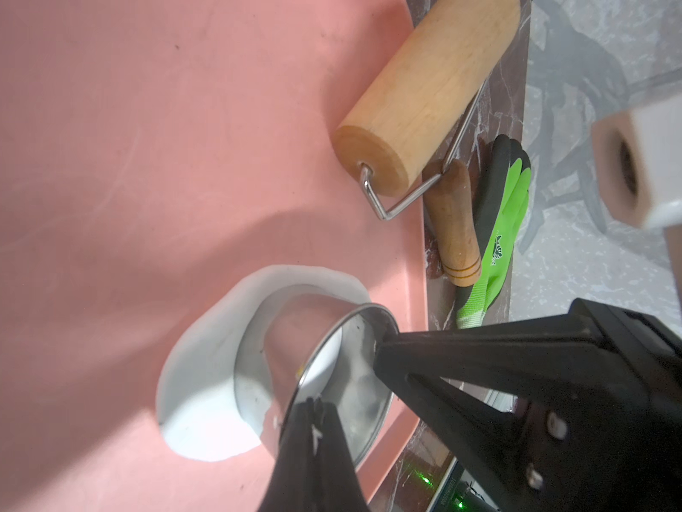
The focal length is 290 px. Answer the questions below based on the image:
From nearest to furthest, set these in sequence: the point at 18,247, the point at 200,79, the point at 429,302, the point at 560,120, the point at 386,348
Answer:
the point at 18,247 → the point at 200,79 → the point at 386,348 → the point at 429,302 → the point at 560,120

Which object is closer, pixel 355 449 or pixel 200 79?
pixel 200 79

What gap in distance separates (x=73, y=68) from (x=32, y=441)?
91mm

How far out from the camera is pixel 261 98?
0.106 meters

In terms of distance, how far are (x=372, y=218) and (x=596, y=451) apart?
121mm

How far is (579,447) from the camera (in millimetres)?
93

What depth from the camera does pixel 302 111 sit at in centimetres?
12.1

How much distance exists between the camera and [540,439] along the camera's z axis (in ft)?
0.337

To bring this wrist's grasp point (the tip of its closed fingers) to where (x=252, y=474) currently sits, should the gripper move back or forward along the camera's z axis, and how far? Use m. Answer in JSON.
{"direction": "forward", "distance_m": 0.031}

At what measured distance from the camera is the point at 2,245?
0.059 metres

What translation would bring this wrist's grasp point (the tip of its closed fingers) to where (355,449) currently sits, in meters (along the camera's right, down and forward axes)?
(0.015, 0.031, 0.036)

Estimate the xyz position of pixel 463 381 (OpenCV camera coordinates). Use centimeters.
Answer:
(4.6, 4.5, 11.6)

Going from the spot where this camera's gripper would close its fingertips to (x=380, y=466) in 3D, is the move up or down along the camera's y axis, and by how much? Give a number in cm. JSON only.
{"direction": "down", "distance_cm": 8.7}

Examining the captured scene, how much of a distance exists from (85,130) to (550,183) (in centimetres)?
55.1

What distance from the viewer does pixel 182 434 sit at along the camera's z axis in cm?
9.5

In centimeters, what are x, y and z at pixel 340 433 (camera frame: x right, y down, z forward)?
(0.0, 4.5, 7.9)

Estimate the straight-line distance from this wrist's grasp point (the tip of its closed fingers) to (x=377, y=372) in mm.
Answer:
48

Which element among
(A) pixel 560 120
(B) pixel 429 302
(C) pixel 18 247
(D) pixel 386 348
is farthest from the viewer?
(A) pixel 560 120

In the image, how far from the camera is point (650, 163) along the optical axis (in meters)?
0.077

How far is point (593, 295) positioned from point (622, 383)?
49.6 cm

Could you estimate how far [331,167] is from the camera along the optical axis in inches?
5.46

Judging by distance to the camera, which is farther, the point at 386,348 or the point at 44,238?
the point at 386,348

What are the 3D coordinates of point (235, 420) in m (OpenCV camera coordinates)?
(-0.042, 0.061, 0.110)

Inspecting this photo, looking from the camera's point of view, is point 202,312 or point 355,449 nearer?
point 202,312

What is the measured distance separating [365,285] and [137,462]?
127 mm

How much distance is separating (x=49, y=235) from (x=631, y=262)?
0.599m

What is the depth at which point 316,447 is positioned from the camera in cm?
7.5
